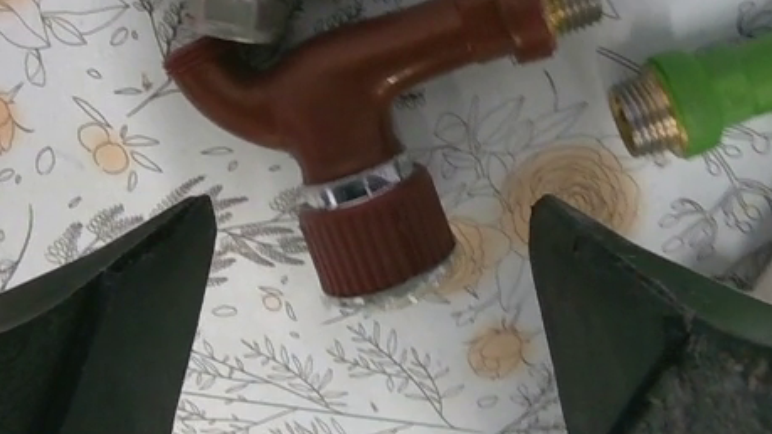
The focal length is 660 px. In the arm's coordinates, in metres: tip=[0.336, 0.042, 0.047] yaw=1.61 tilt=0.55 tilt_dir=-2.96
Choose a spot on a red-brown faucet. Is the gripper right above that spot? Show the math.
Red-brown faucet: at (372, 214)
Going straight down, the gripper lands at: (373, 191)
Offset right in the picture ~ 0.000 m
Offset up in the picture ~ -0.006 m
Picture right, in the arm's axes = (cos(yaw), sin(yaw)) = (cos(1.61), sin(1.61)) = (-0.039, 0.999)
Picture up, in the arm's axes = (-sin(yaw), cos(yaw)) = (-0.999, -0.039)
Move = offset right * picture right + offset up * picture up = 0.000 * (-0.039, 0.999) + (-0.006) * (-0.999, -0.039) = (0.006, 0.000) m
Target = tip + move = (0.336, 0.042) + (0.006, 0.000) = (0.342, 0.042) m
Length of the move = sqrt(0.006**2 + 0.000**2) = 0.006 m
Lined up (within 0.02 m)? 0.006 < 0.02, so yes
